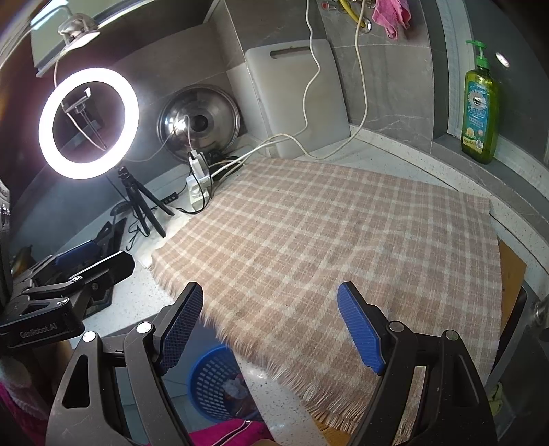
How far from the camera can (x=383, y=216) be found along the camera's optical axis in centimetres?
35.4

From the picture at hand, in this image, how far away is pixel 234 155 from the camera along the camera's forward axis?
2.476 ft

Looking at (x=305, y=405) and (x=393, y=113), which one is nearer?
(x=305, y=405)

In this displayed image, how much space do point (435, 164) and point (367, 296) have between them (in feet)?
1.298

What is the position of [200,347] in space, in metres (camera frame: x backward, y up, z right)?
(-0.512, -0.341, -0.201)

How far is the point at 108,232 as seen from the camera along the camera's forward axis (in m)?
0.560

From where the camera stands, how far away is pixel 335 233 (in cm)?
35.9

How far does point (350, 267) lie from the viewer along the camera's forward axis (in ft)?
0.959

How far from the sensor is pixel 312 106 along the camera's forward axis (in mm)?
539

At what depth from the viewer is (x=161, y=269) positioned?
39.3cm

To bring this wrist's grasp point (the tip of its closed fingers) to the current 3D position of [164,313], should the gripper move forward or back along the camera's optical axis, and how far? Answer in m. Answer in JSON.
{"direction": "back", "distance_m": 0.046}

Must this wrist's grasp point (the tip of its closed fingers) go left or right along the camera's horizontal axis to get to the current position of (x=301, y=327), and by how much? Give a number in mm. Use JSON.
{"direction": "right", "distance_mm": 37}

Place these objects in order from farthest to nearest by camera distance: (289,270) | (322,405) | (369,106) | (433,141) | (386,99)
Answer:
(369,106) → (386,99) → (433,141) → (289,270) → (322,405)

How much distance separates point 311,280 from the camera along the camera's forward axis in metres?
0.304

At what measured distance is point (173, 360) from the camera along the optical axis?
70 millimetres

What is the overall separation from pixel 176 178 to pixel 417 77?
849mm

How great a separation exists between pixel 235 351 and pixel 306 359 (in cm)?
10.3

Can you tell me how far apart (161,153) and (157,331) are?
780 millimetres

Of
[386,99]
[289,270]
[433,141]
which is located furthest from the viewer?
[386,99]

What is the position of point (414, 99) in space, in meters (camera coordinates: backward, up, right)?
(-0.351, 0.311, 0.345)

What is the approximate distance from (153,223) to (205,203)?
147 millimetres

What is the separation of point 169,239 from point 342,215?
38.9 centimetres

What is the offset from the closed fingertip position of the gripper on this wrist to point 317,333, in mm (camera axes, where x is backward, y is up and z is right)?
(-104, -94, 56)

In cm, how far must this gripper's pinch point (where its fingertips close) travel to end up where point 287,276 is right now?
19.8

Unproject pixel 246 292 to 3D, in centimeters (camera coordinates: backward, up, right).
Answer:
(-31.9, -10.1, -3.8)

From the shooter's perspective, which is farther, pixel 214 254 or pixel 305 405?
pixel 214 254

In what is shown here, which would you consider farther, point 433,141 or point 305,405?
point 433,141
